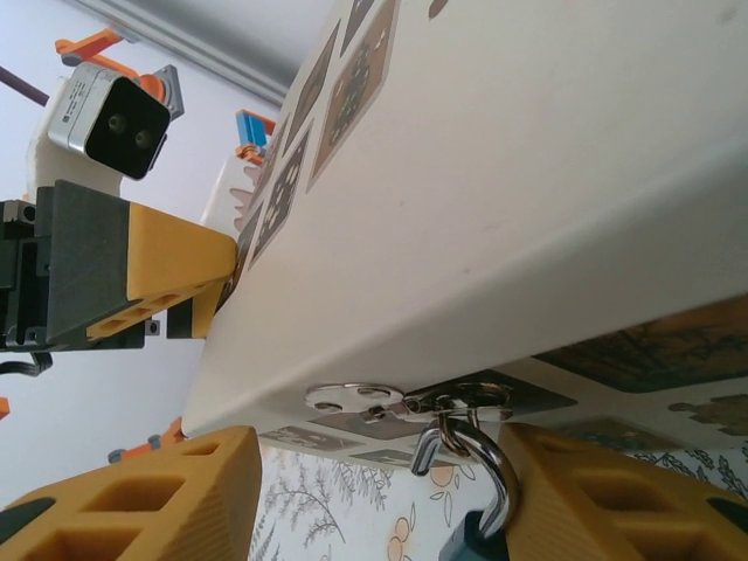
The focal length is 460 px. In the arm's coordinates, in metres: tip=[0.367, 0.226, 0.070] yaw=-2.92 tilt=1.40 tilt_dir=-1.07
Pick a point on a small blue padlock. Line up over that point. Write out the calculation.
Small blue padlock: at (479, 540)
Where the gripper would land: (378, 447)
Gap right in the picture ≈ 0.005 m
Gap up in the picture ≈ -0.017 m
Picture right, in the arm's axes = (cos(yaw), sin(yaw)) = (cos(-2.92), sin(-2.92)) = (-0.976, -0.220)
Picture up, in the arm's axes = (-sin(yaw), cos(yaw)) = (0.220, -0.976)
Move = gap right × picture right + gap up × picture up = 0.005 × (-0.976, -0.220) + (-0.017) × (0.220, -0.976) = (-0.009, 0.015) m
Goal = tip + move = (0.367, 0.226) + (-0.009, 0.015) = (0.358, 0.241) m
Distance to move = √((-0.009)² + 0.015²) = 0.017 m
Lined up before moving (within 0.02 m)? 0.017 < 0.02, so yes
